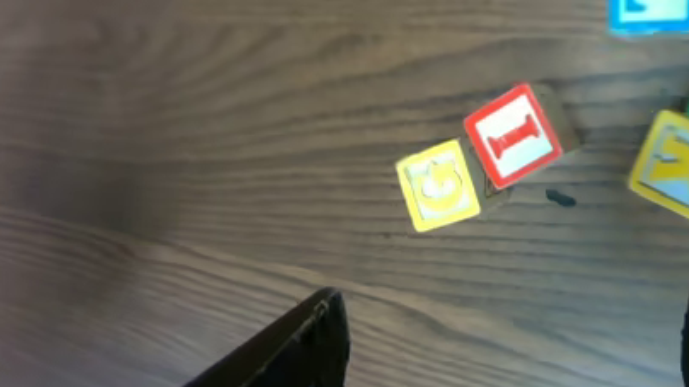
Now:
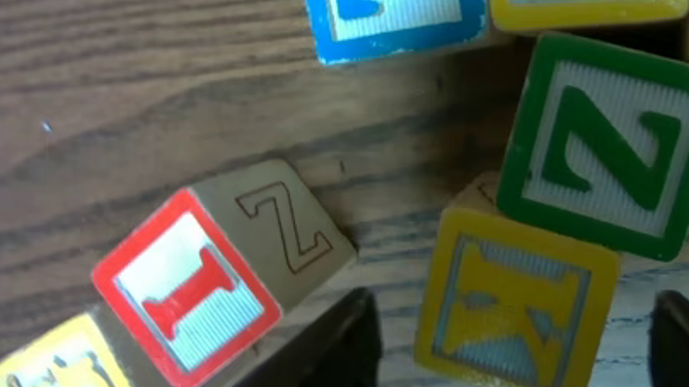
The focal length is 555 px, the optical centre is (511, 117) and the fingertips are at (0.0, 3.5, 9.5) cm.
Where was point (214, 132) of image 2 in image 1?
[512, 65]
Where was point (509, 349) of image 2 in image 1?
[681, 186]
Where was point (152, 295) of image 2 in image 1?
[493, 135]
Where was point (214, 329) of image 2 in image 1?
[522, 157]
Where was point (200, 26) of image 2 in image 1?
[515, 6]
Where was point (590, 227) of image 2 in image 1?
out of view
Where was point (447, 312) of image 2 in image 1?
[650, 164]
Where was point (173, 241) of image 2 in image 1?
[511, 109]
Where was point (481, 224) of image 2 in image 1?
[678, 120]
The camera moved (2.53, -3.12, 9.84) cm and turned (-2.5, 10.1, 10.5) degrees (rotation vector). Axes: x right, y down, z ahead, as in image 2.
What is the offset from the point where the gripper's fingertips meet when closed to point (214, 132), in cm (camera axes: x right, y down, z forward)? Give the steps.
Same point in image 1: (512, 65)
Lens distortion: small
Corrected for the turn = (512, 65) rotated by (2.5, -10.1, -10.5) degrees = (401, 49)
Disparity in x = 401 − 214 = 187 px
Pixels from centre = 401 − 511 = -110 px
Depth = (focal length × move right − pixels from centre × move ahead) ÷ disparity = (555 × 2.53 − (-110) × 9.84) ÷ 187 = (1404.15 − (-1082.4)) ÷ 187 = 2486.55 ÷ 187 = 13.3 cm
Right of the camera = (x − centre x) × depth ÷ focal length = (214 − 511) × 13.3 ÷ 555 = -7.1 cm
Down from the camera = (y − centre y) × depth ÷ focal length = (132 − 117) × 13.3 ÷ 555 = 0.4 cm
From the fingertips = (right, down, depth) − fingertips = (-7.1, 0.4, 13.3) − (0.0, 3.5, 9.5) = (-7.1, -3.1, 3.8) cm
Between the fingers? no
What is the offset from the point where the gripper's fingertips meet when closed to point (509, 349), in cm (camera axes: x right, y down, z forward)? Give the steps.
Same point in image 1: (681, 186)
Lens distortion: small
Corrected for the turn = (681, 186) rotated by (2.5, -10.1, -10.5) degrees = (586, 137)
Disparity in y = 137 − 349 = -212 px
Pixels from centre = 137 − 117 = 20 px
Depth = (focal length × move down − pixels from centre × move ahead) ÷ disparity = (555 × (-3.12) − 20 × 9.84) ÷ (-212) = (-1731.6 − 196.8) ÷ (-212) = -1928.4 ÷ (-212) = 9.1 cm
Right of the camera = (x − centre x) × depth ÷ focal length = (509 − 511) × 9.1 ÷ 555 = 0.0 cm
Down from the camera = (y − centre y) × depth ÷ focal length = (349 − 117) × 9.1 ÷ 555 = 3.8 cm
From the fingertips = (right, down, depth) − fingertips = (0.0, 3.8, 9.1) − (0.0, 3.5, 9.5) = (0.0, 0.3, -0.4) cm
Between the fingers? yes
